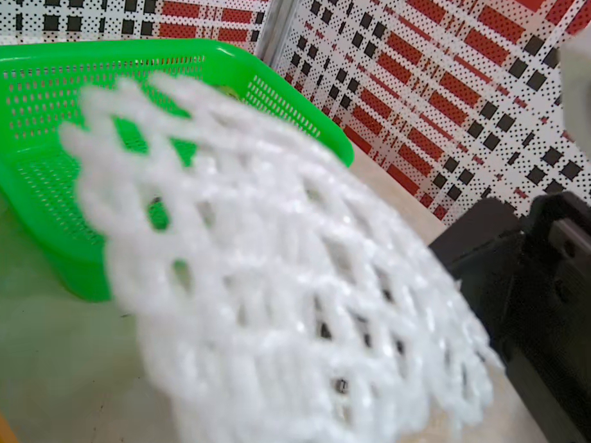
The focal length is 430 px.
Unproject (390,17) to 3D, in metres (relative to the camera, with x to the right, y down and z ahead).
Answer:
(0.159, -0.319, 0.704)

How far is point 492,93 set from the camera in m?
0.64

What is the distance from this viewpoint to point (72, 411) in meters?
0.32

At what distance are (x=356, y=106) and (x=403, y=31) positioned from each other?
14.9 centimetres

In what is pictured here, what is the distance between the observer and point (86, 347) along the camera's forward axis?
1.161ft

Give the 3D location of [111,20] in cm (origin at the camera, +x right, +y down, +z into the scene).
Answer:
(-27.4, -28.2, 64.3)

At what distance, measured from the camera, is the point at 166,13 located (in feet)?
2.27

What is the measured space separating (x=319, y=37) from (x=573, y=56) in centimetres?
76.8

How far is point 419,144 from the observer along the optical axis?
73.7 cm

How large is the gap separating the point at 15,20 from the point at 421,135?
611mm

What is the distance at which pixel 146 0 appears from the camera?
656 mm

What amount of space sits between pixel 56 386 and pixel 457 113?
62.3 cm

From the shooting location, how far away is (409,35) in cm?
69.2

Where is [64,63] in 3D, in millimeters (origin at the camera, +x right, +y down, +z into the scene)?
(-234, -151, 440)

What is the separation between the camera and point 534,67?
593 millimetres

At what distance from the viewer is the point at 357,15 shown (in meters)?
0.74

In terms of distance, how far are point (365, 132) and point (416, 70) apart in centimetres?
14.1
